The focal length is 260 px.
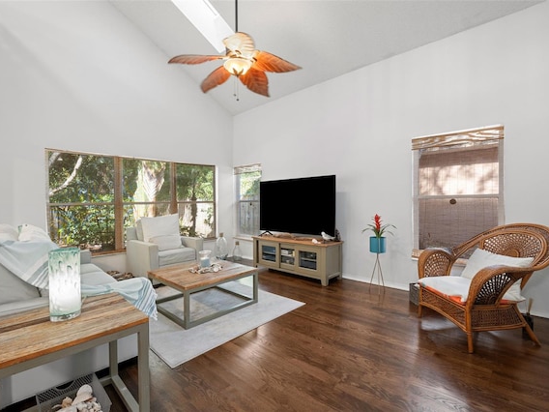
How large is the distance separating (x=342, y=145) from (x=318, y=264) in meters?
1.87

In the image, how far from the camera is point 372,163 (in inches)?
151

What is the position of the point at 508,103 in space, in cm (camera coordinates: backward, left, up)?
(-281, -255, 111)

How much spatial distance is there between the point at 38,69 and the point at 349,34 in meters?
4.22

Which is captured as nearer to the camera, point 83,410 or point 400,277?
point 83,410

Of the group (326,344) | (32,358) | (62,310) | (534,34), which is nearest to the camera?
(32,358)

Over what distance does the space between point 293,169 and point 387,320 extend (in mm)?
2933

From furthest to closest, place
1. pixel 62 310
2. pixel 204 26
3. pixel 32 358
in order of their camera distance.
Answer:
pixel 204 26, pixel 62 310, pixel 32 358

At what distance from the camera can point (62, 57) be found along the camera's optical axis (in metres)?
3.86

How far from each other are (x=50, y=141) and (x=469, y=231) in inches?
223

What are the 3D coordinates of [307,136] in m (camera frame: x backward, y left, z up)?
(-4.58, -0.59, 1.20)

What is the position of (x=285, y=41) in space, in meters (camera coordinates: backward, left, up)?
(-3.81, -0.17, 2.37)

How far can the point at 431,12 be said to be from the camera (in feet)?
9.62

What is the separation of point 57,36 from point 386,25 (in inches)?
177

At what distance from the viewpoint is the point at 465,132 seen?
308 centimetres

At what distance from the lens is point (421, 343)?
2194mm

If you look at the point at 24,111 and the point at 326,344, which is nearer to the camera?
the point at 326,344

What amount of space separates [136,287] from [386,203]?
3.18 metres

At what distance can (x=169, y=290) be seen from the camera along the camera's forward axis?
11.8ft

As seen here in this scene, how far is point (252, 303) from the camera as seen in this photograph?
3094 millimetres

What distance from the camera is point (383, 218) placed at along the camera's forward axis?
12.2ft

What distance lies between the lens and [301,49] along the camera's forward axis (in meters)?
3.87
